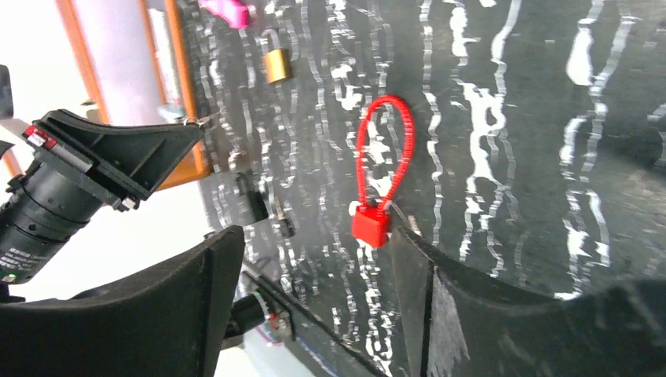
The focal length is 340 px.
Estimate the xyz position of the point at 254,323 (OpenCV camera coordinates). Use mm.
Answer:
(-148, 247, 639)

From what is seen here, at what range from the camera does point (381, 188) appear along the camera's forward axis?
0.31 m

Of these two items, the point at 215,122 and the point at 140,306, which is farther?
the point at 215,122

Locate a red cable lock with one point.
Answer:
(377,169)

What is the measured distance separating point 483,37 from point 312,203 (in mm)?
267

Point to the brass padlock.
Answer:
(275, 67)

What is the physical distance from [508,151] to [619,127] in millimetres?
56

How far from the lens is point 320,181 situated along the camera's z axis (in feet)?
1.28

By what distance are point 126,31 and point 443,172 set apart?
719mm

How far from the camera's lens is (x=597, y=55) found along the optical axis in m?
0.17

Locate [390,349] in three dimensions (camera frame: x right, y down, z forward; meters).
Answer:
(0.064, 0.177, 0.382)

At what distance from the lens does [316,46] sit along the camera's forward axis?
0.33 metres

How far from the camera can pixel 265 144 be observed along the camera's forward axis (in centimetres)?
47.1

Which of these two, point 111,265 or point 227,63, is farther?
point 111,265

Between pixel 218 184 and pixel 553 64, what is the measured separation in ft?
2.03

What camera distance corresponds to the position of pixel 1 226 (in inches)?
10.68

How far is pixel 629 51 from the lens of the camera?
0.511 ft

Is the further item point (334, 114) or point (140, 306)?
point (334, 114)

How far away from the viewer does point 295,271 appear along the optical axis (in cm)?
52.0
